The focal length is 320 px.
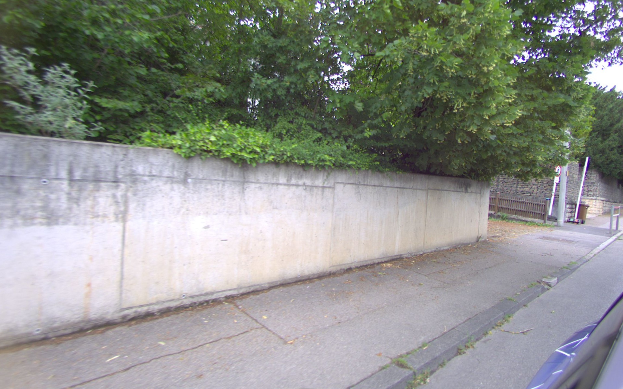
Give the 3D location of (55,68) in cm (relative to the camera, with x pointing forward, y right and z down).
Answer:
(266, -207, -97)

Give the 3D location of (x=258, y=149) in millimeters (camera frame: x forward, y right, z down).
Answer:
(3753, -570, -467)

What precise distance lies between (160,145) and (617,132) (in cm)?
2836

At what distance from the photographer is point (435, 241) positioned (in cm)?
674

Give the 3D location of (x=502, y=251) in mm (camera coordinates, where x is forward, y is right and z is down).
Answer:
(7270, 4403, 1307)

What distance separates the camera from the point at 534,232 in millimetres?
10977

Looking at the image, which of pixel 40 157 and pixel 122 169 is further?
pixel 122 169

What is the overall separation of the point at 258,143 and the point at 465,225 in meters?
5.91

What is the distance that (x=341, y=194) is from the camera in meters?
4.81

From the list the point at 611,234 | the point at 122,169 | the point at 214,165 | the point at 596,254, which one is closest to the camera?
the point at 122,169

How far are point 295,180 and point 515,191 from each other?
1688 cm

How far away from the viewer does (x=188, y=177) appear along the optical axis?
3291mm

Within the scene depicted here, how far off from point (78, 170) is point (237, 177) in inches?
58.6

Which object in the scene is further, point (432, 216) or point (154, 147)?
point (432, 216)

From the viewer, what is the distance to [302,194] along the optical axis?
431 centimetres

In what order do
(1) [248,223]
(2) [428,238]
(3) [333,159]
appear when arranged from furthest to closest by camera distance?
(2) [428,238] > (3) [333,159] > (1) [248,223]

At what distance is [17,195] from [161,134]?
1.22m

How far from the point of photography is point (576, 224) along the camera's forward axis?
1338 cm

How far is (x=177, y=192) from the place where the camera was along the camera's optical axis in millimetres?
3231

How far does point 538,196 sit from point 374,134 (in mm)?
14449

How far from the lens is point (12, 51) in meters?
2.34

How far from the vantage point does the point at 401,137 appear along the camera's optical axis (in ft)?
17.6

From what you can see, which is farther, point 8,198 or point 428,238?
point 428,238
